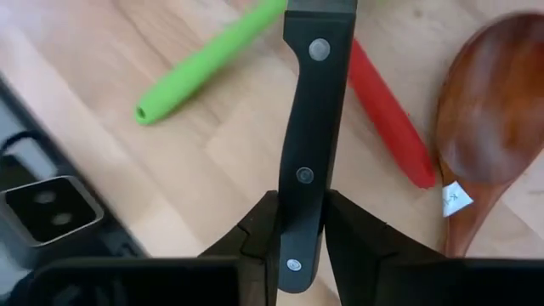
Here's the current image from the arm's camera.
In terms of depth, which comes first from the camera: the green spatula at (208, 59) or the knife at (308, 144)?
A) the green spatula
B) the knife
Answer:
B)
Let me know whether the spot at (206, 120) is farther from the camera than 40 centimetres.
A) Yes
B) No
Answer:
B)
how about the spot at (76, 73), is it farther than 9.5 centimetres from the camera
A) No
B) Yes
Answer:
B)
